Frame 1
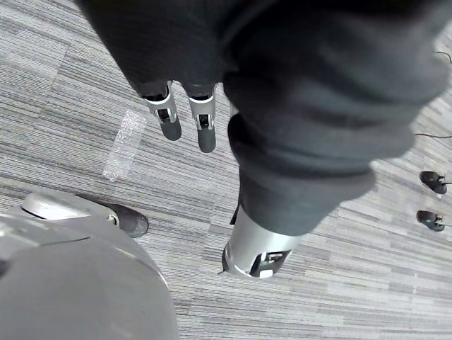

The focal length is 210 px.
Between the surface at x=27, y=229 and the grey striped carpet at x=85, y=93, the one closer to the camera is the surface at x=27, y=229.
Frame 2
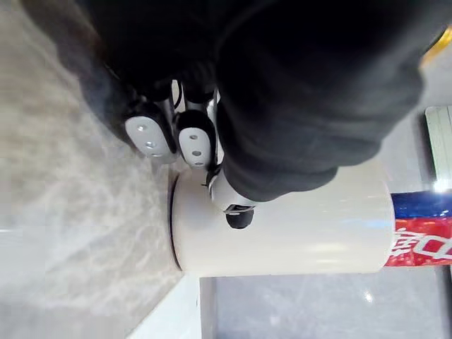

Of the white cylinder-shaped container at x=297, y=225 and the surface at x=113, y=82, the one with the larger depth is the white cylinder-shaped container at x=297, y=225.
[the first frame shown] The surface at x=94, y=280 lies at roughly 0.112 m from the camera.
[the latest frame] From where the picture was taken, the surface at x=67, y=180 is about 0.070 m away.
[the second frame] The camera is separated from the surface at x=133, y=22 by 0.061 m.
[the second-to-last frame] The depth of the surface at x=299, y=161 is 0.061 m.
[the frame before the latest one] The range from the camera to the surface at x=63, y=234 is 0.141 m.
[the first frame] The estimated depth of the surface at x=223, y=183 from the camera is 0.591 m.
